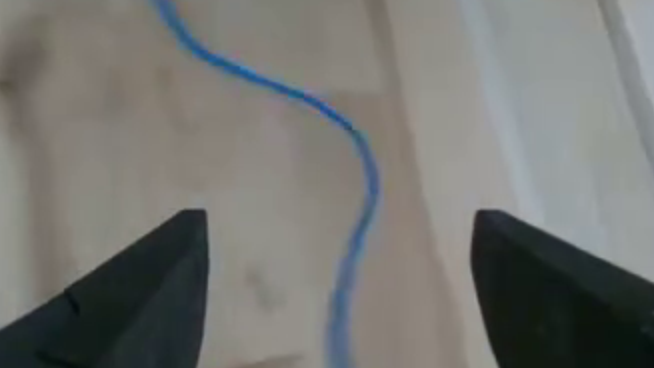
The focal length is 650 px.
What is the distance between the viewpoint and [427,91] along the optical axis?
239 mm

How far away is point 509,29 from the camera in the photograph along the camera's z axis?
26.2 centimetres

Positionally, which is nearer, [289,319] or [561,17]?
[289,319]

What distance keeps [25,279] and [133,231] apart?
3.2 centimetres

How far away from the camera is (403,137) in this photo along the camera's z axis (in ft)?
0.756

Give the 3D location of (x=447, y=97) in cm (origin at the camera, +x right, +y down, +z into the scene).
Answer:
(4.5, -3.3, 24.2)

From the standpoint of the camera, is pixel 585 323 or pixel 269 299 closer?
pixel 585 323

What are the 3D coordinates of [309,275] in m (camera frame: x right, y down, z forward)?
(-0.006, 0.028, 0.205)

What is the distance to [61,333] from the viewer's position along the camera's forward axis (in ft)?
0.206

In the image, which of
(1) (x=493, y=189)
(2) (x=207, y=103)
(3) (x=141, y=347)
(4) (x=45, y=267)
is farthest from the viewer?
(1) (x=493, y=189)

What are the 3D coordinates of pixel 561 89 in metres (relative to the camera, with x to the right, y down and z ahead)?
(0.096, -0.040, 0.266)

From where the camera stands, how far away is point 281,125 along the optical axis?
212mm

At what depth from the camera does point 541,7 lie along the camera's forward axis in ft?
0.892

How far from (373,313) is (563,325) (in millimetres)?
133

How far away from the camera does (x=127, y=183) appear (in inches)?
7.43

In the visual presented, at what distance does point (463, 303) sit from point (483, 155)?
0.056 m

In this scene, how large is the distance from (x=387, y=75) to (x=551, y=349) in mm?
161

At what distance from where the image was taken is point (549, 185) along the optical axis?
252 mm

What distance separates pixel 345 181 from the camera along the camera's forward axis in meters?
0.217

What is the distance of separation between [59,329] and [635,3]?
30.4 cm

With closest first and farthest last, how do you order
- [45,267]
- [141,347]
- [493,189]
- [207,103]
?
[141,347], [45,267], [207,103], [493,189]

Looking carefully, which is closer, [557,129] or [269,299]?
[269,299]
